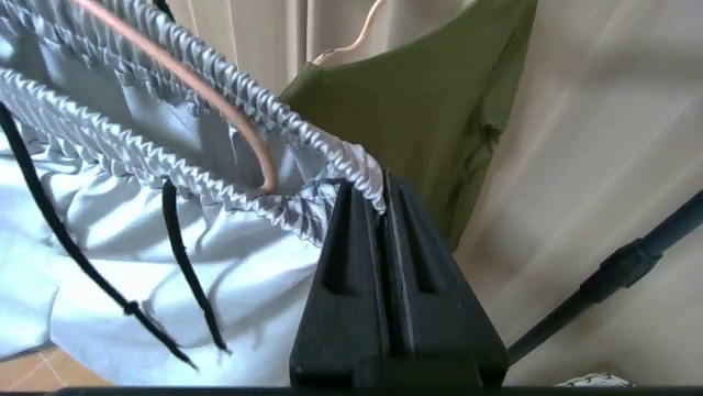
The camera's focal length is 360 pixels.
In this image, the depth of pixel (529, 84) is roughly 580 millimeters.
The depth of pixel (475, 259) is 981 millimeters.
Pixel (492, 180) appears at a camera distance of 768 millimeters.
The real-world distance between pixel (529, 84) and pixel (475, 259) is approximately 537 millimeters.
